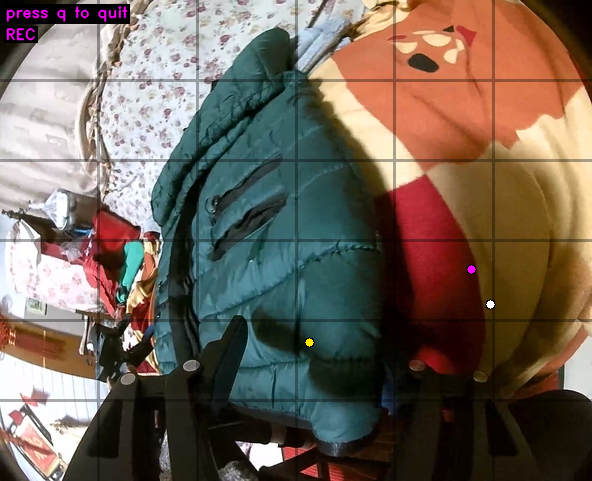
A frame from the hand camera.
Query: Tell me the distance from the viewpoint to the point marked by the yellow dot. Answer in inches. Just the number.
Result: 4.0
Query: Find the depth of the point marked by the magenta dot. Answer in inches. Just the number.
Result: 3.2
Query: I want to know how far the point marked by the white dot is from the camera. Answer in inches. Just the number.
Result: 2.9
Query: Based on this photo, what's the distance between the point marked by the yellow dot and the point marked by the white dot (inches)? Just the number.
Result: 3.4
